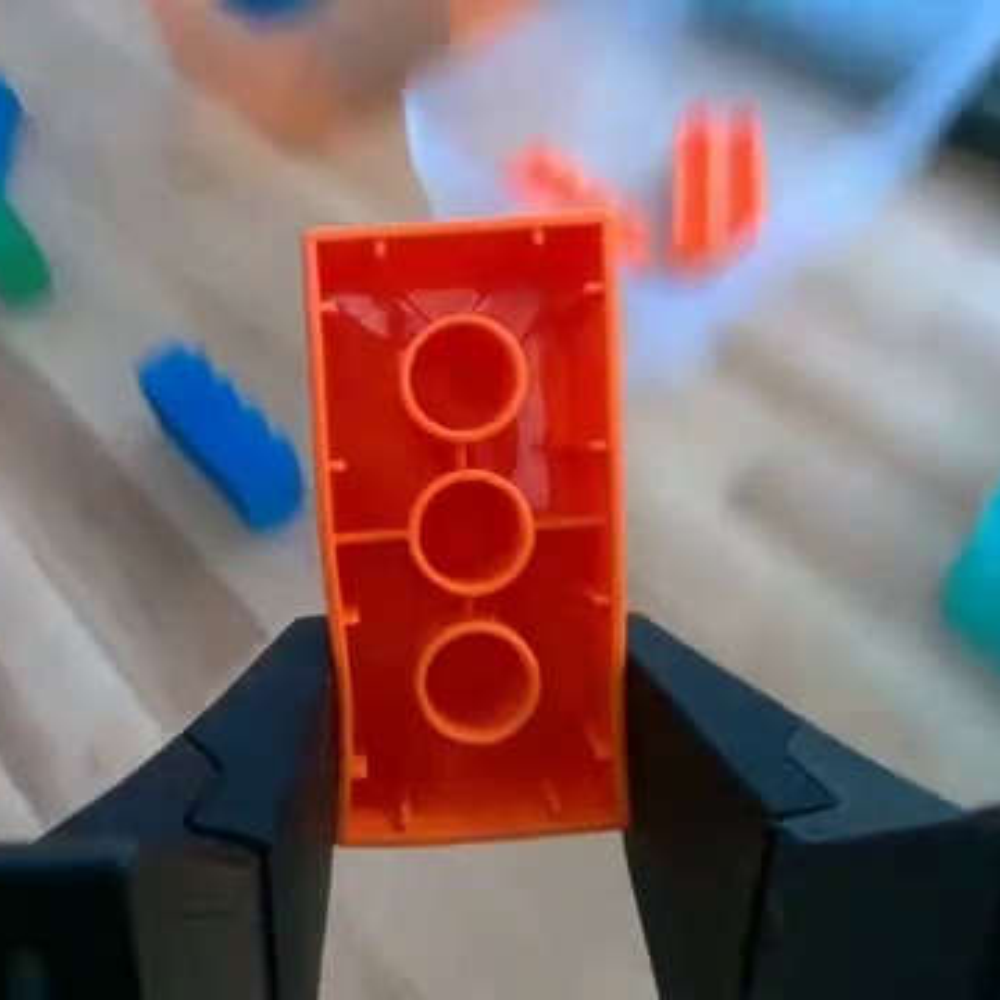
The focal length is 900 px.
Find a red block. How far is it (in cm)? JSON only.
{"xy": [476, 523], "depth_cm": 9.6}
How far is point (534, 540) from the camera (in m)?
0.10
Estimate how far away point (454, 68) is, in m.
0.31
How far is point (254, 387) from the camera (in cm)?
33.1
